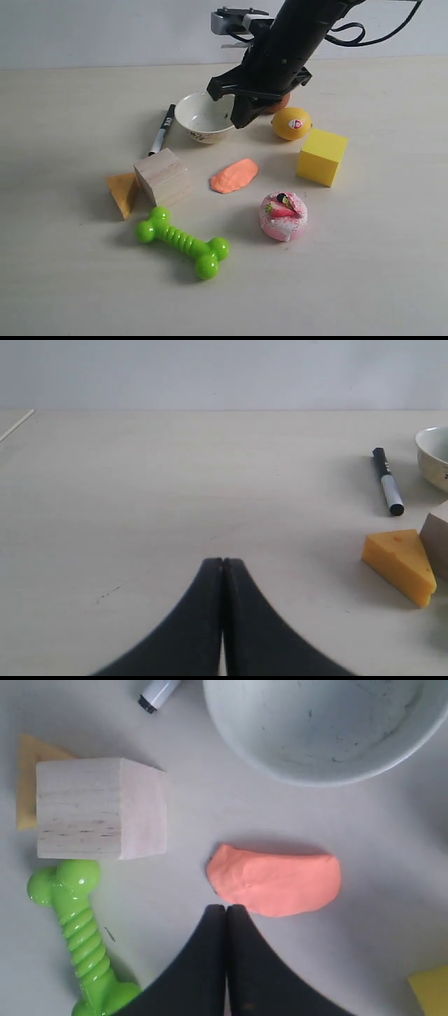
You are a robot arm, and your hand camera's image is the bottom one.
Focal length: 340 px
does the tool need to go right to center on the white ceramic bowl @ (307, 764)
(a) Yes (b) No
a
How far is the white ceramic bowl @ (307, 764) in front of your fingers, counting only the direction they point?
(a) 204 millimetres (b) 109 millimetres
b
